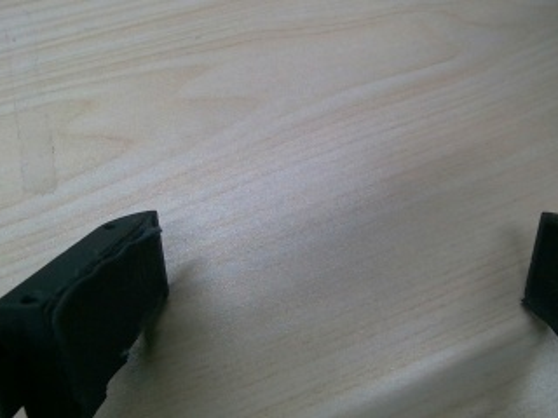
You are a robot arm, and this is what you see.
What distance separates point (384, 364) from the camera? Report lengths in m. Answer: 0.104 meters
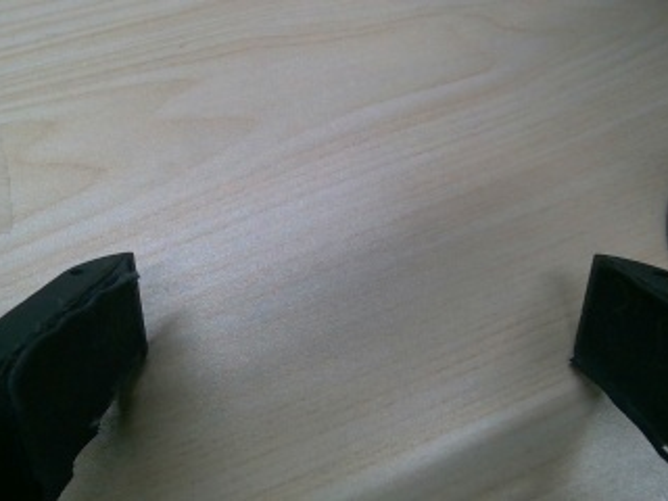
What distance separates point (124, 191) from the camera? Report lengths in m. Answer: 0.129 meters
